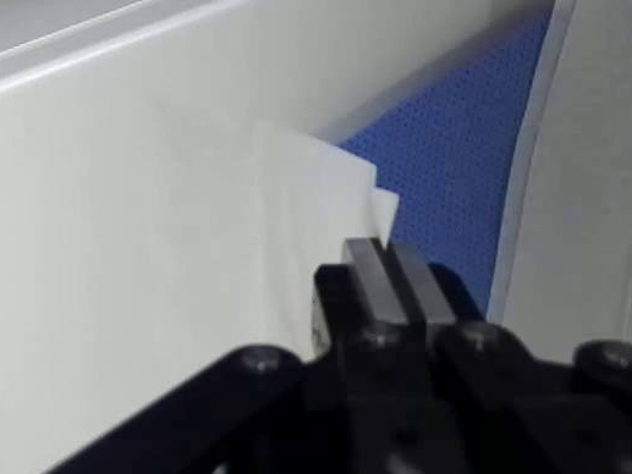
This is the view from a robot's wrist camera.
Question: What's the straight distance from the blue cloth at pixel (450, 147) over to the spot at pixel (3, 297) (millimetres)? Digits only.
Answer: 189

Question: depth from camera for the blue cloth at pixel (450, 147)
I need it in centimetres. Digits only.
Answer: 34.8

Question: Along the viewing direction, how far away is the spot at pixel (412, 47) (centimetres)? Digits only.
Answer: 33.0

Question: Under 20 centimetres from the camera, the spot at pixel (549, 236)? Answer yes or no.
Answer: No.

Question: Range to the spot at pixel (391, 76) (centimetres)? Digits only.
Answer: 33.3

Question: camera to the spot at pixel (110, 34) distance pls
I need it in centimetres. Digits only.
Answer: 29.7

